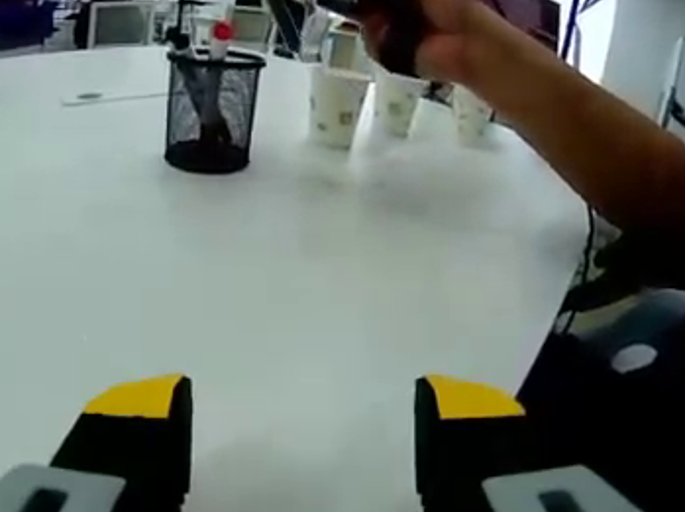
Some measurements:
1. The pen holder — how wide is it in reality? A rough figure will do. Write numbers in words.
Seventy-six millimetres
